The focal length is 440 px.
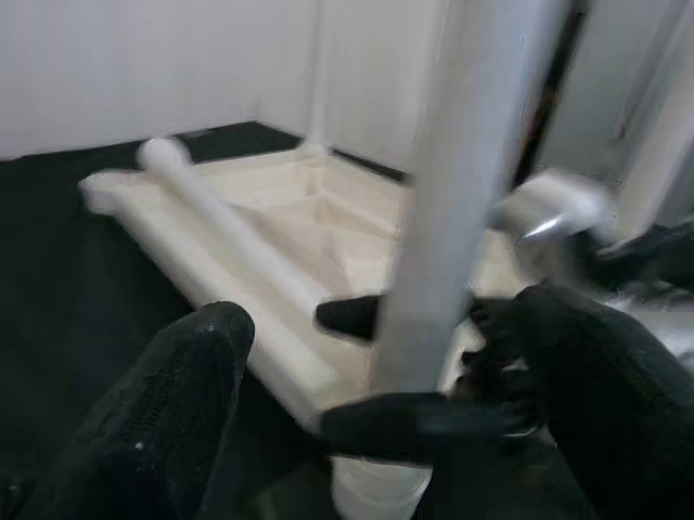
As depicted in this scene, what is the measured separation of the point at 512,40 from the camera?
149mm

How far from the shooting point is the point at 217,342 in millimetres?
82

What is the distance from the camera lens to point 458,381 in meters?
0.230

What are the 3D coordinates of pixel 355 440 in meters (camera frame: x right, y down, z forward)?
(0.000, 0.070, 0.168)

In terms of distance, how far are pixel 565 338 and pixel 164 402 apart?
67mm

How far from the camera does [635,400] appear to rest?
6.4cm

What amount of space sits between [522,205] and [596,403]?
5.37 inches

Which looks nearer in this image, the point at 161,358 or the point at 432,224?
the point at 161,358

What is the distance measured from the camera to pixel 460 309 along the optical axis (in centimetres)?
18.8

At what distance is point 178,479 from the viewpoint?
2.46 inches

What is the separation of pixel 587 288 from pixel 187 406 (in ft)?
0.553

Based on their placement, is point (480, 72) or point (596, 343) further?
point (480, 72)

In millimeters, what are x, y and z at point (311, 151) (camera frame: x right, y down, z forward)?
(-71, -178, 739)

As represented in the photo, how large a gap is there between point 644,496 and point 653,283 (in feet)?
0.440

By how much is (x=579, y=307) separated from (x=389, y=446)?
11.0 centimetres

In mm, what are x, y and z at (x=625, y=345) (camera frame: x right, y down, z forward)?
(42, 14, 69)

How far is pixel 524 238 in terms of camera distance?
0.632ft

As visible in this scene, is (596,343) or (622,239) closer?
(596,343)

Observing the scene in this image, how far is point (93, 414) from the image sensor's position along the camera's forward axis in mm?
62

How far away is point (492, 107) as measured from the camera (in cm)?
15.9

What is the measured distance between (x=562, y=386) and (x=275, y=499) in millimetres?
248
